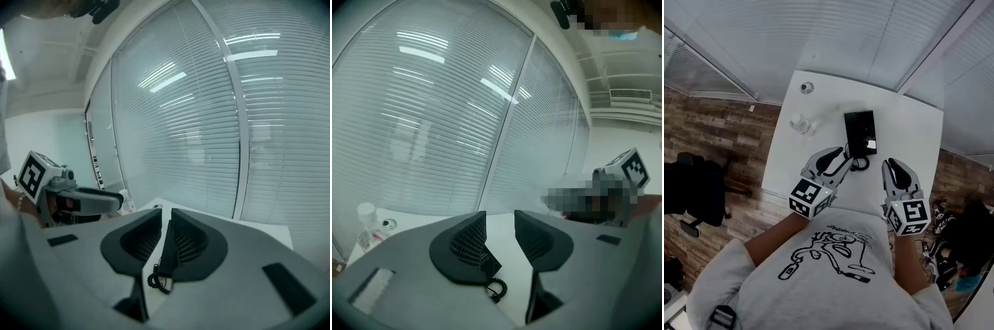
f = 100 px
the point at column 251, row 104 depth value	0.25 metres
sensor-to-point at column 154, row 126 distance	0.60 metres
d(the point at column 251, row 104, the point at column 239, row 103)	0.06 metres
